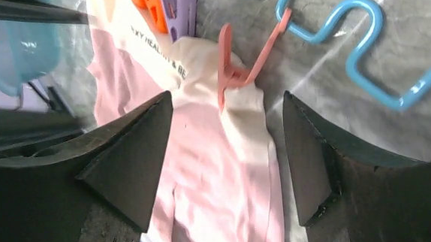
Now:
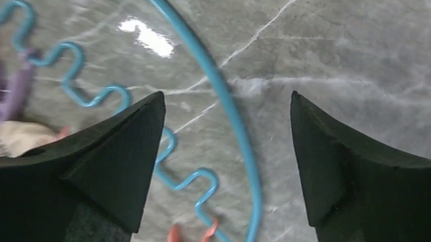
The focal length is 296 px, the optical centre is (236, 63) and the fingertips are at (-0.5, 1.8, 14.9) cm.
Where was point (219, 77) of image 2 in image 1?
out of view
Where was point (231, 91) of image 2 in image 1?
out of view
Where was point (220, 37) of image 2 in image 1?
out of view
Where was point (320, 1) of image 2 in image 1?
out of view
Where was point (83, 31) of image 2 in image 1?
out of view
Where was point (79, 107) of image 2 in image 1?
[245, 6]
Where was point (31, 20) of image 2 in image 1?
out of view
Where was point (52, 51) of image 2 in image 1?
out of view
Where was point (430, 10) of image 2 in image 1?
out of view
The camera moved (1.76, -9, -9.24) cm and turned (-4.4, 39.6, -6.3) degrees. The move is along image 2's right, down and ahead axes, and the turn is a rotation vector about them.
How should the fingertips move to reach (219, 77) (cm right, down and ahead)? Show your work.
Match in image 1: out of view, so can't triangulate
Estimated depth ≈ 21.5 cm
Right of the camera = (x - centre x) * depth / focal length = (219 - 236) * 21.5 / 296 = -1.2 cm
Down from the camera = (y - centre y) * depth / focal length = (77 - 63) * 21.5 / 296 = 1.0 cm
From the fingertips = (right, down, depth) - fingertips = (-1.2, 1.0, 21.5) - (-0.5, 1.8, 14.9) = (-0.7, -0.8, 6.6) cm
Between the fingers? no
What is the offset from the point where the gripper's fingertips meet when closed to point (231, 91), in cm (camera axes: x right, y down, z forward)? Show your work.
Match in image 1: out of view, so can't triangulate
Estimated depth ≈ 21.7 cm
Right of the camera = (x - centre x) * depth / focal length = (231 - 236) * 21.7 / 296 = -0.4 cm
Down from the camera = (y - centre y) * depth / focal length = (91 - 63) * 21.7 / 296 = 2.1 cm
From the fingertips = (right, down, depth) - fingertips = (-0.4, 2.1, 21.7) - (-0.5, 1.8, 14.9) = (0.1, 0.3, 6.8) cm
Between the fingers? no
